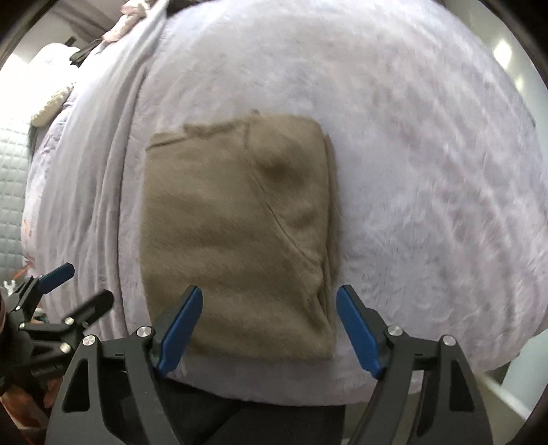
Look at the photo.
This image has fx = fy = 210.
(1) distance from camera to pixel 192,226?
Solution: about 20.7 centimeters
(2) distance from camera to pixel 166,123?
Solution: about 28.1 centimeters
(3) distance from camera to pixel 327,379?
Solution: about 19.1 centimeters
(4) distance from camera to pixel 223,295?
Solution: about 19.8 centimeters
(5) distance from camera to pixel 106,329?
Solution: about 29.3 centimeters
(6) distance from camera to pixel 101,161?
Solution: about 29.6 centimeters
